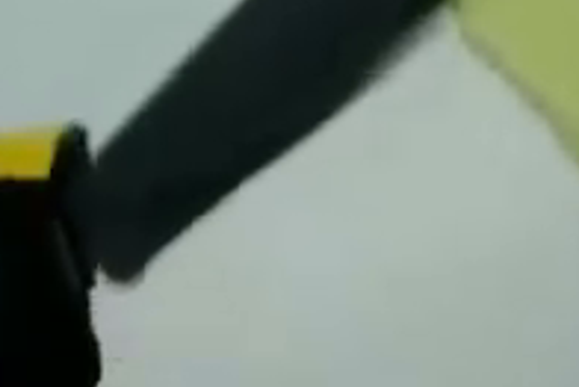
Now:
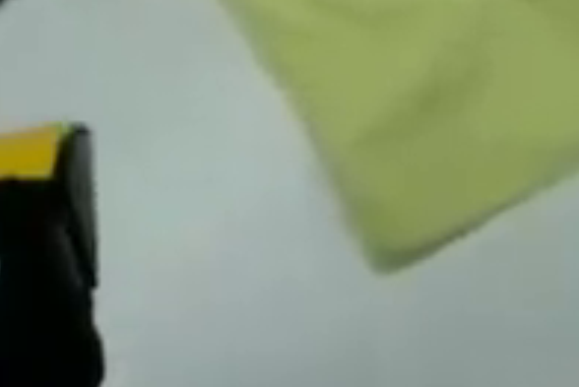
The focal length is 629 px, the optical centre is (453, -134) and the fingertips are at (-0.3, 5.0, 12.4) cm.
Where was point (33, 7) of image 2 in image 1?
[349, 132]
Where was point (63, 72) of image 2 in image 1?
[391, 189]
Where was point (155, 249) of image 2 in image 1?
[484, 324]
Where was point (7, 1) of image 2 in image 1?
[320, 130]
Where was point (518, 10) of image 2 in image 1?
out of view
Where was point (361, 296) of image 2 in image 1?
out of view
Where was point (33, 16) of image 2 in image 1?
[349, 140]
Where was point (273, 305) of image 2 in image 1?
out of view
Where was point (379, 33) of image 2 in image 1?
out of view
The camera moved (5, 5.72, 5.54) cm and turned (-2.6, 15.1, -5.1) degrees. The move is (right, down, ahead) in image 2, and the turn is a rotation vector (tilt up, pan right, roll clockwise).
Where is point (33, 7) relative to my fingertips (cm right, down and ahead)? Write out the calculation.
Match in image 1: (349, 132)
Lens distortion: too large to triangulate
Estimated depth ~ 25.0 cm
Right of the camera ~ -20.4 cm
Down from the camera ~ 6.8 cm
Offset = (right, down, depth) - fingertips = (-20.4, 6.8, 25.0) - (-0.3, 5.0, 12.4) = (-20.1, 1.8, 12.6) cm
Between the fingers? no
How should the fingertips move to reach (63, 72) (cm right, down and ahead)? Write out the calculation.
Match in image 1: (391, 189)
Lens distortion: too large to triangulate
Estimated depth ~ 22.9 cm
Right of the camera ~ -17.3 cm
Down from the camera ~ 9.1 cm
Offset = (right, down, depth) - fingertips = (-17.3, 9.1, 22.9) - (-0.3, 5.0, 12.4) = (-17.0, 4.1, 10.5) cm
Between the fingers? no
